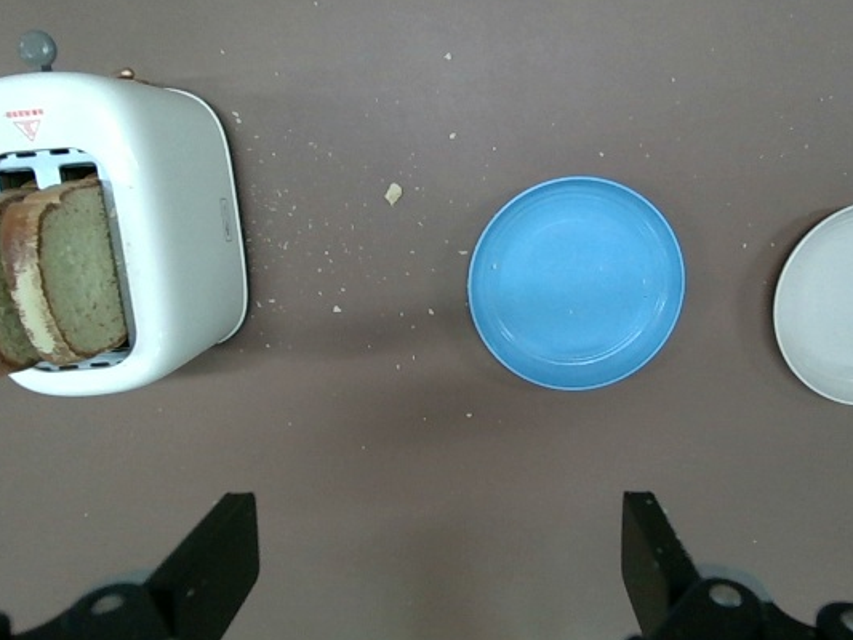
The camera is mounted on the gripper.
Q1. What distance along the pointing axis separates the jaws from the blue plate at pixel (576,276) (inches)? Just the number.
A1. 16.5

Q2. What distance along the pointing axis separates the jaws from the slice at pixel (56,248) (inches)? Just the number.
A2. 7.8

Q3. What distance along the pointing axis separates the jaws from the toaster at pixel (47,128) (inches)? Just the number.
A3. 9.7

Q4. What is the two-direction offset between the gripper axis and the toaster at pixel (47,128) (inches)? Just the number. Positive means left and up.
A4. (10.7, 5.3)

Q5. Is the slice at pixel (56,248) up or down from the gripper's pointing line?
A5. up

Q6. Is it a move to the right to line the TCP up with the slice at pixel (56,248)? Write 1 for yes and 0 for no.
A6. 0

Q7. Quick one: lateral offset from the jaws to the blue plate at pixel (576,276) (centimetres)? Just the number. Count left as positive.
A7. -10.0

